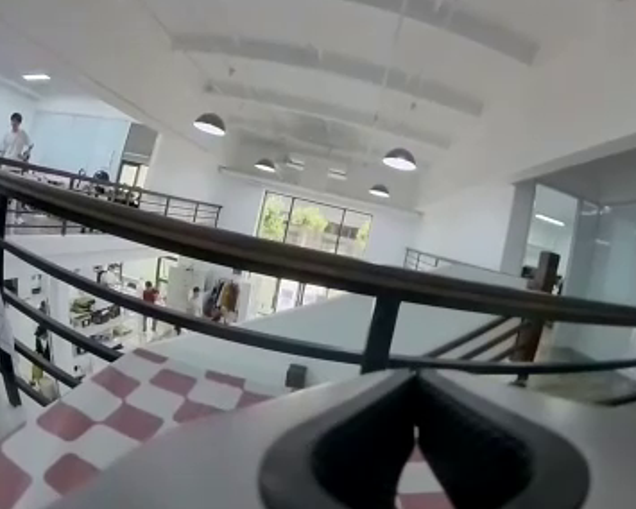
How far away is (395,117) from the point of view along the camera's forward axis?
4.530 metres

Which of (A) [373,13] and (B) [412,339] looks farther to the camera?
(A) [373,13]

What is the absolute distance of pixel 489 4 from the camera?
1750 mm

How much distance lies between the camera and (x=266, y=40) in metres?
3.647

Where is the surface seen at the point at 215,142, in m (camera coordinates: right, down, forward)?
(-2.394, -2.449, 6.000)

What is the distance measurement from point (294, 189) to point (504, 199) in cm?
422.0

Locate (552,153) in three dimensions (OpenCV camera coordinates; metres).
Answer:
(2.218, -1.004, 1.855)

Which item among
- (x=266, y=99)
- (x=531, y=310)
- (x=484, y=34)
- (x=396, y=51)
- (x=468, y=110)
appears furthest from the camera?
(x=266, y=99)

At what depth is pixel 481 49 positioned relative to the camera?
2.380 m

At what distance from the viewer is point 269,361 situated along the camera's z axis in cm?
197.5

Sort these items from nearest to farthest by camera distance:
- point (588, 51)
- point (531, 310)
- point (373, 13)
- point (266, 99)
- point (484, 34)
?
point (531, 310)
point (588, 51)
point (484, 34)
point (373, 13)
point (266, 99)

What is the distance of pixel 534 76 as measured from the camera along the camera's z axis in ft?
6.928

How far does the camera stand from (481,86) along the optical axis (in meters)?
3.048

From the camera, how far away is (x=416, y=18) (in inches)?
88.56

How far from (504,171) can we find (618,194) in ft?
5.433

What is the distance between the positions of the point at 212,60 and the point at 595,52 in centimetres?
551.2

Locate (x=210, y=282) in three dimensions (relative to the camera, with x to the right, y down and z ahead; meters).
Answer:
(-2.610, 0.672, 6.754)

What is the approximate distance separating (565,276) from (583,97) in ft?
9.599

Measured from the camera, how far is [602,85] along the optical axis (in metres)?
1.131

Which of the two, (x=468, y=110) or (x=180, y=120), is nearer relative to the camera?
(x=468, y=110)

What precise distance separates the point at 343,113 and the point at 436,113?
5.876ft

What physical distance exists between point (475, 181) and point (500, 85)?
1.540 meters

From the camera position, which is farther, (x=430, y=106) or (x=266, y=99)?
(x=266, y=99)
